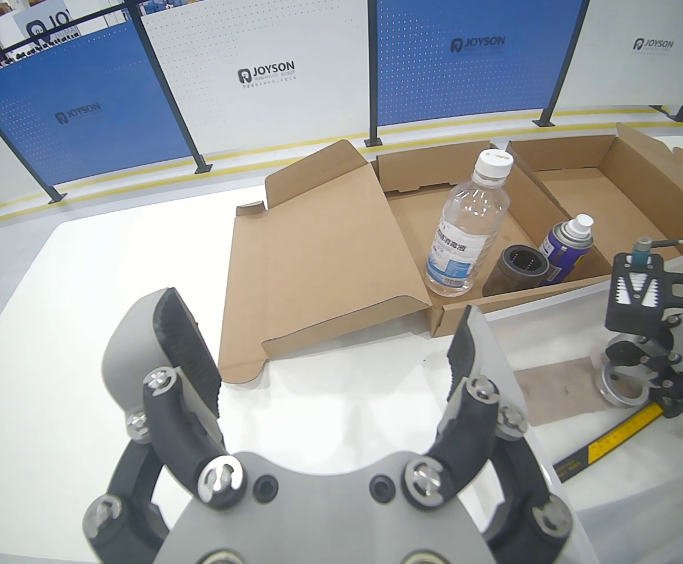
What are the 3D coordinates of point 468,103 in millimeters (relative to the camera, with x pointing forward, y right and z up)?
(2240, 1000, 1408)

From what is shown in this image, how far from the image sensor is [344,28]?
179.8 centimetres

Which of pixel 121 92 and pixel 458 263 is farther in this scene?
pixel 121 92

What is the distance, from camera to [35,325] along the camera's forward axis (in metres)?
0.403

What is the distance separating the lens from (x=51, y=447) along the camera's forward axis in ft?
0.941

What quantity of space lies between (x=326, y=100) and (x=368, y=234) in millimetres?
2168

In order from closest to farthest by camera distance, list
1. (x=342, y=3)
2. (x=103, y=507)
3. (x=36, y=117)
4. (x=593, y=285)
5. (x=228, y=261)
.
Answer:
(x=103, y=507) → (x=593, y=285) → (x=228, y=261) → (x=342, y=3) → (x=36, y=117)

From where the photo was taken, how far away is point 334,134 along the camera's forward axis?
2314 mm

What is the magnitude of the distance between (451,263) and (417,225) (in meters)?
0.156

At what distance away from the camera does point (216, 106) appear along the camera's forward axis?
2040 mm

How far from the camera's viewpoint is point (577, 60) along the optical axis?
2024mm

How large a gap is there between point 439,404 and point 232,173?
2436 mm

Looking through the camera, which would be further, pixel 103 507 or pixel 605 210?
pixel 605 210

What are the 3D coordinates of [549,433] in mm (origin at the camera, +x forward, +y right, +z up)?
(277, 210, -152)

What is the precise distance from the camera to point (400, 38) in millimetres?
1868

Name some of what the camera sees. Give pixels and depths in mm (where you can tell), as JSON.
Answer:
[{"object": "water bottle", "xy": [469, 228]}, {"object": "black cylinder", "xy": [518, 269], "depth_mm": 319}, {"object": "open cardboard box", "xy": [318, 275], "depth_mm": 383}, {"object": "spray can", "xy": [568, 241], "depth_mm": 309}]

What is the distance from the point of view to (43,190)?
2328 millimetres

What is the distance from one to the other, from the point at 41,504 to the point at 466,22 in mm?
2782
